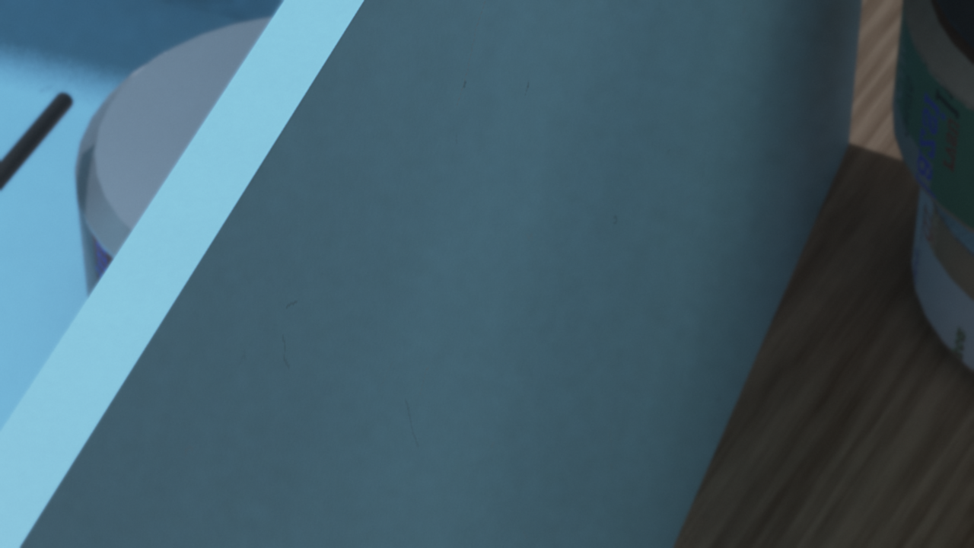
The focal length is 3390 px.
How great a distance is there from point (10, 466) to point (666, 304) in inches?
9.80

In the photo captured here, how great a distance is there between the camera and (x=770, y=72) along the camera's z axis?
0.584 metres

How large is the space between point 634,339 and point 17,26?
0.732ft

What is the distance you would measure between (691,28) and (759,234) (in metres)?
0.101

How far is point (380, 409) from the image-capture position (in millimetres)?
399

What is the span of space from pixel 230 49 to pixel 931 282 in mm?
139

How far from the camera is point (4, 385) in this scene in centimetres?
62.5

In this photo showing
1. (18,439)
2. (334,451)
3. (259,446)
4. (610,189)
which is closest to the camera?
(18,439)

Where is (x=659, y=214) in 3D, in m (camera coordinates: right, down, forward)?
(0.027, -0.009, 0.524)

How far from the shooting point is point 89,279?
62.6cm

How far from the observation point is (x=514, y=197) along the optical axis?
0.437m

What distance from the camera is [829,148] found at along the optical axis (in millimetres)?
660

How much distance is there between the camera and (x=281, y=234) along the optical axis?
13.74 inches

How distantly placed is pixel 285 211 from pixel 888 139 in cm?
34.9

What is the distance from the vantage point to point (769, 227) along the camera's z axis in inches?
24.32

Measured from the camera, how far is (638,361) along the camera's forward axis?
1.754 ft

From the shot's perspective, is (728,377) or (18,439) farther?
(728,377)

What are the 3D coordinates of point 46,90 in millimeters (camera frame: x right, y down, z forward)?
(-90, -37, 689)

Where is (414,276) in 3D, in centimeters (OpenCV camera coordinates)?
(-0.9, 0.0, 40.0)

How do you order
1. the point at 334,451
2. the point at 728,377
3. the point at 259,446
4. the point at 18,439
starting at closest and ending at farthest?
1. the point at 18,439
2. the point at 259,446
3. the point at 334,451
4. the point at 728,377

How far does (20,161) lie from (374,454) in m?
0.213

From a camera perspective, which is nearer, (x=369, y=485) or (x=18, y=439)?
(x=18, y=439)

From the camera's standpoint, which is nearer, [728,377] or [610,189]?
[610,189]
